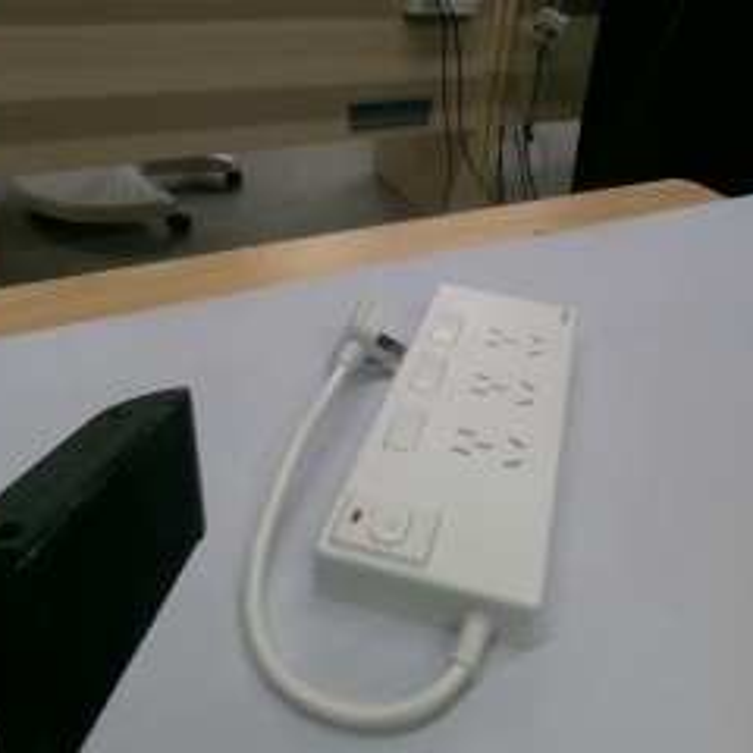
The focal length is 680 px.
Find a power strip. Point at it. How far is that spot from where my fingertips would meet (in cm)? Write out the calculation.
Where the fingertips would meet: at (479, 421), depth ≈ 11.4 cm
Power strip: at (431, 550), depth ≈ 25.6 cm
Forward = object depth − fingertip depth = 25.6 − 11.4 = 14.2 cm
Right of the fingertips ≈ -0.6 cm
Down from the fingertips ≈ 5.8 cm
Straight-line distance = √(forward² + right² + down²) = √(14.2² + (-0.6)² + 5.8²) = 15.4 cm
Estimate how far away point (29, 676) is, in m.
0.062
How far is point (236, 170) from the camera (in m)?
2.017
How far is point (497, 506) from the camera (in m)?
0.277
